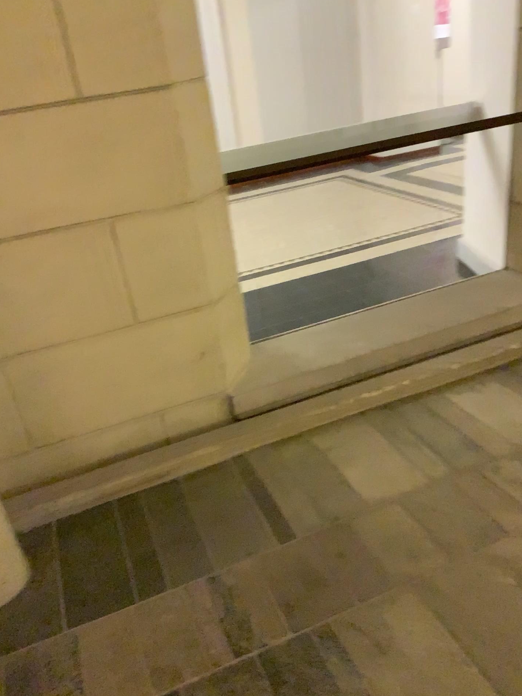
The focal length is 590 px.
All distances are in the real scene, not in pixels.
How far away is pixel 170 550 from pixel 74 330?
2.78ft

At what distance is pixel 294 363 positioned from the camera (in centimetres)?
257

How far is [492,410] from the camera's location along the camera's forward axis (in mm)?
2312

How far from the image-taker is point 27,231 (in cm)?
194

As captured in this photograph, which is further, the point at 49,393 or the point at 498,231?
the point at 498,231

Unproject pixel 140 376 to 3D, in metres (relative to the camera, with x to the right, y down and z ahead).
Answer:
(-0.47, 0.11, 2.29)

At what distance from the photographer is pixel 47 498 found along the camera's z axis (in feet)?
6.32

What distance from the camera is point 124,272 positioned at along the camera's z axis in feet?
6.91

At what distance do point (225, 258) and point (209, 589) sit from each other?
1.17 m

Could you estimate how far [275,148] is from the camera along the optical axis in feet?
9.32

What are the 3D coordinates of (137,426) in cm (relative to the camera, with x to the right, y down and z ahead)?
(-50, 32, 238)

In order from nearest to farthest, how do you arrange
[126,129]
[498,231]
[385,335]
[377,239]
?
[126,129]
[385,335]
[498,231]
[377,239]

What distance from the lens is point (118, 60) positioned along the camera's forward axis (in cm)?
182

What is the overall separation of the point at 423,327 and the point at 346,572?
54.3 inches

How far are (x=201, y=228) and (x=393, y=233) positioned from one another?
2654mm

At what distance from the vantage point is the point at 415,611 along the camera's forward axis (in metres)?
1.56

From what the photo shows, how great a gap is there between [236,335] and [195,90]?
3.11 ft

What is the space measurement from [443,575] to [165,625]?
786 mm

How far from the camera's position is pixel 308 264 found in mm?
4047

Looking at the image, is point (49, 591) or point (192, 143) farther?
point (192, 143)

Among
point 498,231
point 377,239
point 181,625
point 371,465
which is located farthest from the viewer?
point 377,239

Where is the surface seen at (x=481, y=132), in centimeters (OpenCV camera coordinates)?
(119, -116, 313)

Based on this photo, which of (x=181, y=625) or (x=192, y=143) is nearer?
(x=181, y=625)
